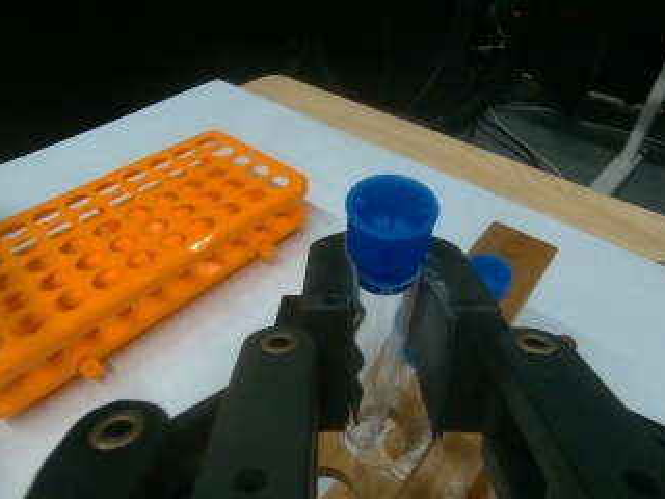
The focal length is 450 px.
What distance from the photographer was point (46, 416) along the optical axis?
0.255m

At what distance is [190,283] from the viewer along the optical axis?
299 mm

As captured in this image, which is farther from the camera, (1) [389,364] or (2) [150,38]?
(2) [150,38]

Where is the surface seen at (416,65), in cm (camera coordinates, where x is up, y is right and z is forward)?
(60.3, 27.6, 147.3)

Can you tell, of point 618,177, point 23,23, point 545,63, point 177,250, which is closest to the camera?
point 177,250

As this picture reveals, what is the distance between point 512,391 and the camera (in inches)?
2.44

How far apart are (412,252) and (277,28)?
1.643m

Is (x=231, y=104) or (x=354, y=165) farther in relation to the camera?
(x=231, y=104)

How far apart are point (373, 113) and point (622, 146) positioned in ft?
5.061

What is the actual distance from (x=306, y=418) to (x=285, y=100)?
582 mm

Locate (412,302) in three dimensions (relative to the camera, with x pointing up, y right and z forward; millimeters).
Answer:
(-10, 15, 83)

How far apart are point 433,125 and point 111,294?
5.149 feet

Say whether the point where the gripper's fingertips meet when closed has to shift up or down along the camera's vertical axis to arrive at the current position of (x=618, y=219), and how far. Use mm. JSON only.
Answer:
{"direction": "up", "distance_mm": 34}

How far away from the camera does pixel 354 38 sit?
148.7 cm

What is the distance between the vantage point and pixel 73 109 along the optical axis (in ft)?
3.474

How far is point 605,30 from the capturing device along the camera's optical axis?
134.5 cm

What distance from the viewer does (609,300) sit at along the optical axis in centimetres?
31.0

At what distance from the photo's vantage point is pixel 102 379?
10.70 inches

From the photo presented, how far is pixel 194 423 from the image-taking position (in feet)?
0.206

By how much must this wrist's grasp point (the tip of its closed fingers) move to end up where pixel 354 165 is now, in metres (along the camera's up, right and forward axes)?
(0.088, 0.012, 0.328)

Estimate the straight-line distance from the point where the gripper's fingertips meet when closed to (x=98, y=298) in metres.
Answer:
0.201

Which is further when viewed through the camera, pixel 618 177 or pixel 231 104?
pixel 618 177

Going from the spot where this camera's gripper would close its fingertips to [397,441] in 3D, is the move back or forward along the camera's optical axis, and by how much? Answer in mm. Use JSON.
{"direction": "forward", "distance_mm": 42}

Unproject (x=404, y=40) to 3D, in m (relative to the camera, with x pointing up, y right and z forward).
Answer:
(0.667, 0.229, 1.434)

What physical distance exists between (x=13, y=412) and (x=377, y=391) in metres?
0.238

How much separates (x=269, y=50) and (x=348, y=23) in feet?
0.918

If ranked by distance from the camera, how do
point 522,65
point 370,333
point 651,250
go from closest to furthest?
point 370,333, point 651,250, point 522,65
